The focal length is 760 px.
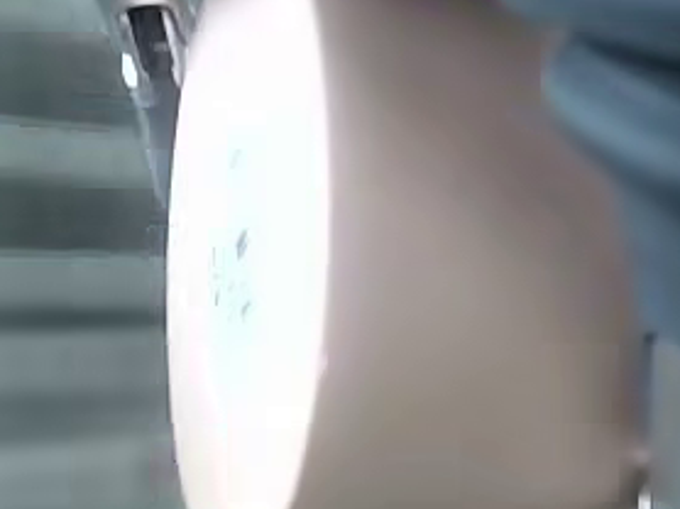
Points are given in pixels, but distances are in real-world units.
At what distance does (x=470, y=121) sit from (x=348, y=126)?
0.012 m

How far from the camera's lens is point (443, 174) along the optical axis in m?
0.070

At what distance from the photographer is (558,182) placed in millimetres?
72

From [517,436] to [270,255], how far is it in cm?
3.1

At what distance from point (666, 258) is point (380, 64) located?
0.032 meters

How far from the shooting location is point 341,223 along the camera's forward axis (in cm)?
6.8

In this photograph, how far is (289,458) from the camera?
0.238ft

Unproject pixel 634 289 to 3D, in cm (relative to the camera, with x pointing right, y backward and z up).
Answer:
(2.7, -6.8, -0.3)

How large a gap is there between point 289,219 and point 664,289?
0.035 meters

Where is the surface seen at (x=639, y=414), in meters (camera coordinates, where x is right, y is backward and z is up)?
(0.030, -0.075, -0.016)

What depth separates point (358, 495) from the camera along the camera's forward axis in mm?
73

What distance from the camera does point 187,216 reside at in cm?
11.6

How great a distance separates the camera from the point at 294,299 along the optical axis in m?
0.073

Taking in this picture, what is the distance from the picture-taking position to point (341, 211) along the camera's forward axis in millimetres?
68

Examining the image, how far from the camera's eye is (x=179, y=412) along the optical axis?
0.112 metres

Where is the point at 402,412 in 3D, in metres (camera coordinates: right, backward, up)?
(0.006, -0.069, -0.015)

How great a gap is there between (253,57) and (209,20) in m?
0.024
